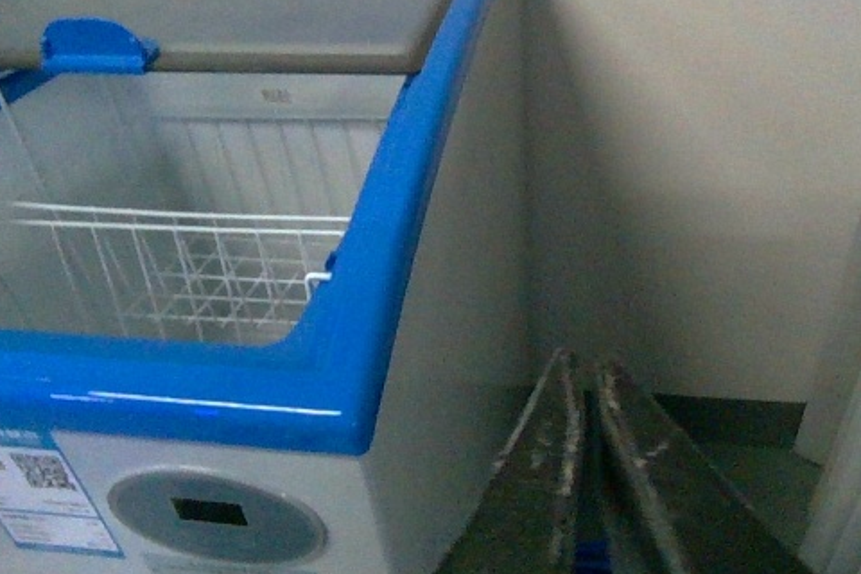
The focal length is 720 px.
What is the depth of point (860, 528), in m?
0.79
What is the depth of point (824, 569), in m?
0.89
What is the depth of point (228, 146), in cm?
88.2
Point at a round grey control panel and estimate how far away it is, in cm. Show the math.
Pixel: (216, 513)
Edge pixels: (109, 491), (321, 544)
Size in pixels = sqrt((321 - 109)^2 + (544 - 491)^2) = 219 px
Real size ≈ 10.7 cm
Depth = focal length * real size / size in pixels = 720 * 10.7 / 219 = 35.2 cm
